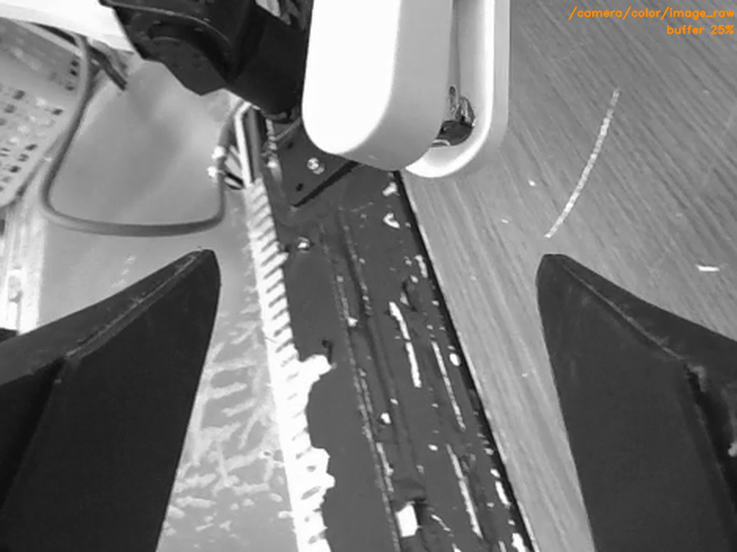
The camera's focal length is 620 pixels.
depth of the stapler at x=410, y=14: 10 centimetres.
